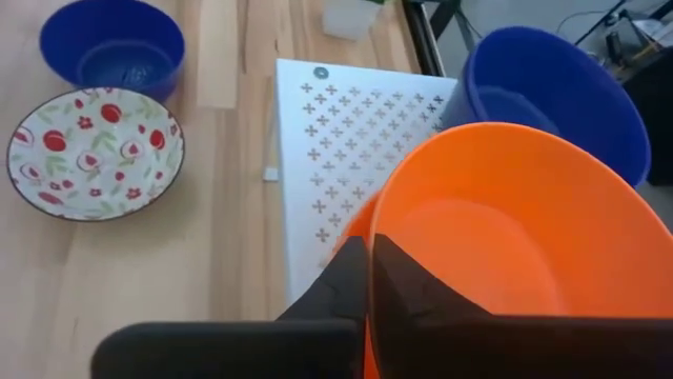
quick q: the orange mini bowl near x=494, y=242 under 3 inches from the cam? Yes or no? No.
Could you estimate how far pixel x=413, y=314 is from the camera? 6 centimeters.
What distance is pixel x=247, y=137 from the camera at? 37 centimeters.
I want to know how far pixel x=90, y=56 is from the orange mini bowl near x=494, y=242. 42 centimeters.
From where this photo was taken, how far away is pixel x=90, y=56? 35 centimeters.
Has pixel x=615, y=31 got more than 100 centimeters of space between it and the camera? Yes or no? Yes.
